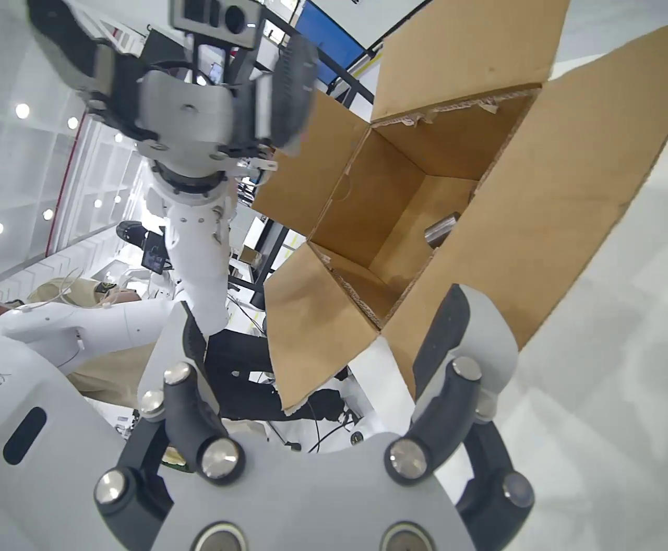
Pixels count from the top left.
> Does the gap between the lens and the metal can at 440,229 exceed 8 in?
yes
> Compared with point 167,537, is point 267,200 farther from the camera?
yes
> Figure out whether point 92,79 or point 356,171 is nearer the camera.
point 92,79
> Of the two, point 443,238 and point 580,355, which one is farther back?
point 443,238
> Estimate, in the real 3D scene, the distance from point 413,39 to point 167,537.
18.2 in
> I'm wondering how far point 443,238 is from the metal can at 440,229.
0.6 in
